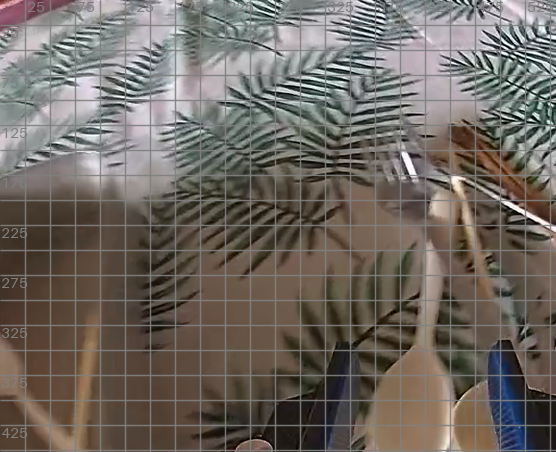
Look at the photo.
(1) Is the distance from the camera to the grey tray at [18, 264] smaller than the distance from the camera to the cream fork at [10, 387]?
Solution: No
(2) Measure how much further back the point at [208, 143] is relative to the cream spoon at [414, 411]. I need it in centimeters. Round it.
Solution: 14 cm
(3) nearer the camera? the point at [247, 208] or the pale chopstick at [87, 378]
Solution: The pale chopstick at [87, 378]
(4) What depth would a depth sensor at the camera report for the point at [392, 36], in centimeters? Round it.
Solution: 39 cm
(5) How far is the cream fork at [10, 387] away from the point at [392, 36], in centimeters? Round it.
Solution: 37 cm
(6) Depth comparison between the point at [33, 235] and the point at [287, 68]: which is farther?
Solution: The point at [287, 68]
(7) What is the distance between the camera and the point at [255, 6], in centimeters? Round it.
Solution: 46 cm
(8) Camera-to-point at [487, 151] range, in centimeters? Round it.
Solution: 27 cm
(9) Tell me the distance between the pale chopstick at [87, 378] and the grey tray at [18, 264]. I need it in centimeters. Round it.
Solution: 10 cm
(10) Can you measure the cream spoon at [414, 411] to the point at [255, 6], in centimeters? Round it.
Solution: 41 cm
